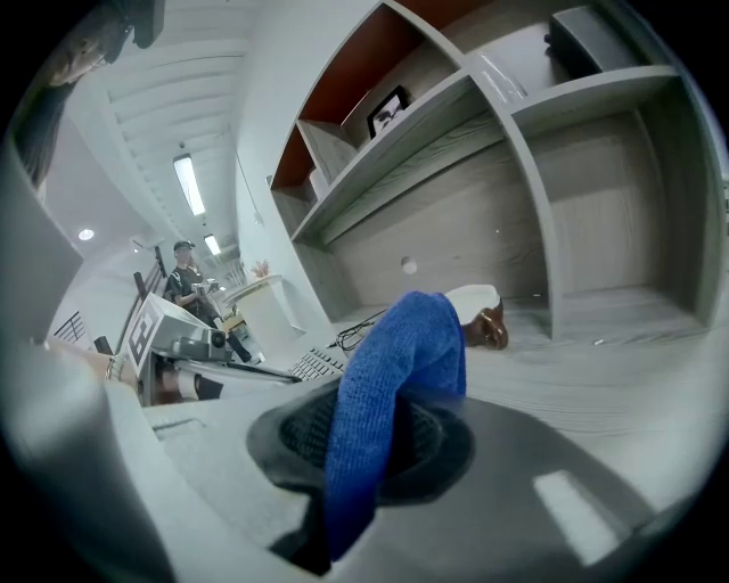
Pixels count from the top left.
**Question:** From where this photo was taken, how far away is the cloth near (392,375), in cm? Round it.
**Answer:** 8 centimetres

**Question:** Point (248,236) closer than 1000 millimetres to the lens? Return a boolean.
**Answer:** false

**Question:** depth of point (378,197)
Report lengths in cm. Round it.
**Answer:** 39 centimetres

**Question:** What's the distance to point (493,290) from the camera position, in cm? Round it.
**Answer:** 22 centimetres

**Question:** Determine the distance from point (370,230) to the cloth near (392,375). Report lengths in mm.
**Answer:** 461 millimetres

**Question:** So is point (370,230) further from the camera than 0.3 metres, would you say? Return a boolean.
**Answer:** true

